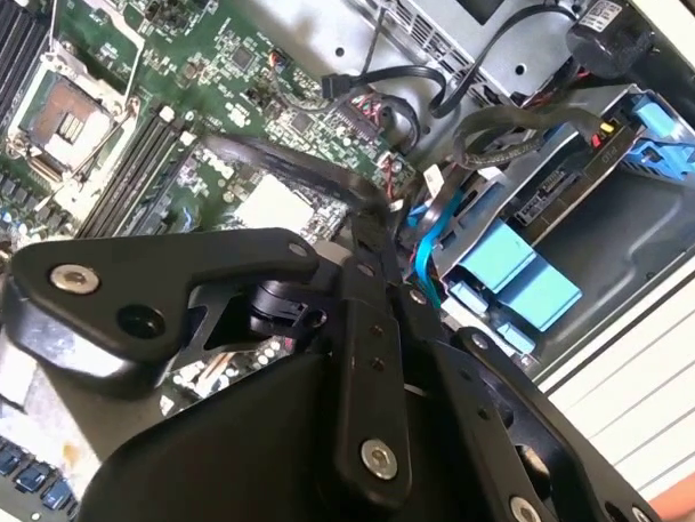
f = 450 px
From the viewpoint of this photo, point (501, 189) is 0.22 meters away.
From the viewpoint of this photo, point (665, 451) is 0.41 meters away.
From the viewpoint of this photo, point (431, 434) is 0.08 meters away.
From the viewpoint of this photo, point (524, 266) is 0.20 meters away.
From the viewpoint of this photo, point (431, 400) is 0.09 meters away.
